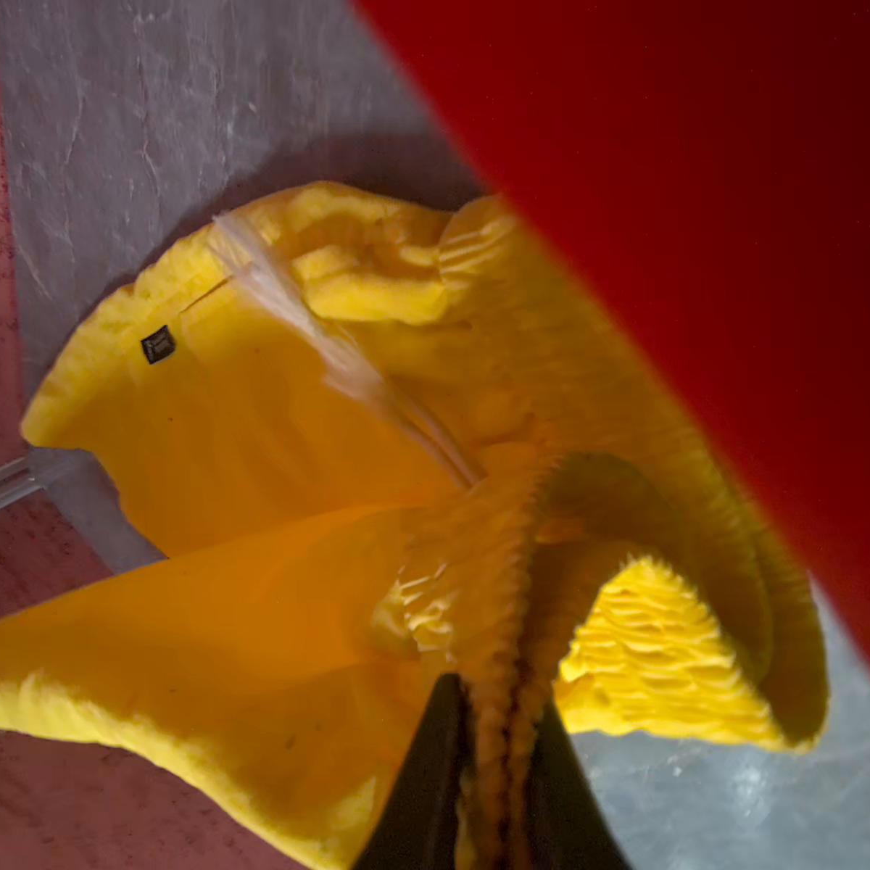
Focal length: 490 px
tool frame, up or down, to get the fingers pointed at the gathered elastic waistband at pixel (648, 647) down
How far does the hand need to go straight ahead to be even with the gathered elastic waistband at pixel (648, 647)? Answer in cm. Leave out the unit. 4.1
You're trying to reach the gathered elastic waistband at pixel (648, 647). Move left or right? right
